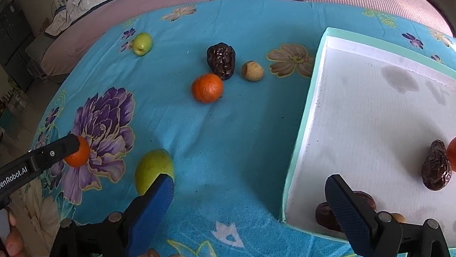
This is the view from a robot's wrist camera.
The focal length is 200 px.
i need the depth for the orange at (207,88) Answer: 0.200 meters
Tell me how wide the orange at (207,88) is. Answer: 0.035 meters
the depth at the nut at (253,71)? Answer: 0.216 meters
Is the breadth of the nut at (253,71) smaller than 0.041 meters? Answer: yes
Let me check the distance from the orange at (207,88) to the floral cloth at (221,256). Answer: 0.160 meters
